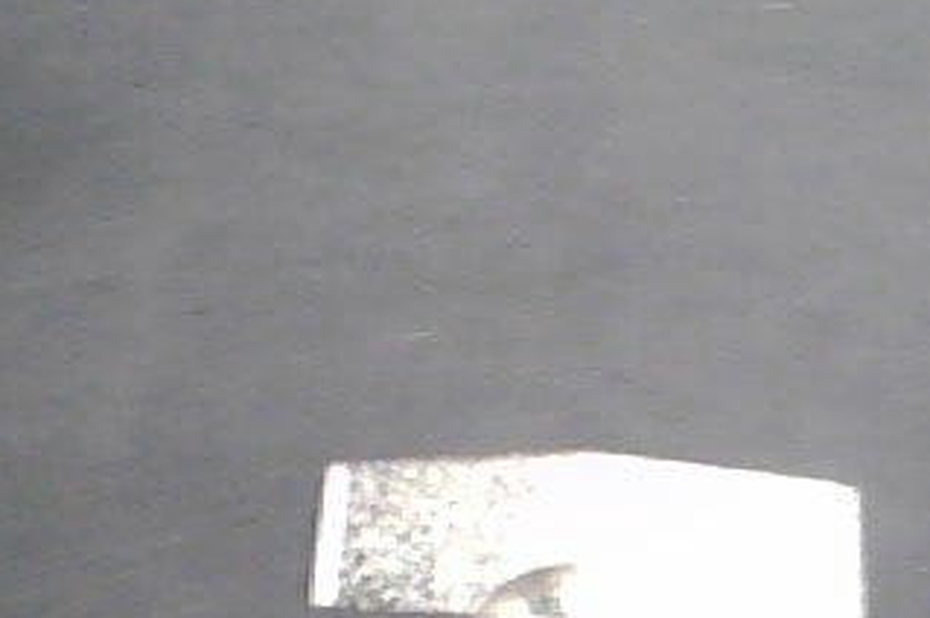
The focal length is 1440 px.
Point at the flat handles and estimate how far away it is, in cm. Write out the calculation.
Pixel: (584, 540)
Endpoints: (316, 549), (861, 549)
Span in pixels = 861 − 316 = 545 px
Physical span ≈ 5.0 cm
Distance from the camera = focal length × physical span ÷ span in pixels = 1440 × 5.0 ÷ 545 = 13.2 cm
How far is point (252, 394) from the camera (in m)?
0.51
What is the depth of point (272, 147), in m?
0.64
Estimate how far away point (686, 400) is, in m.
0.51
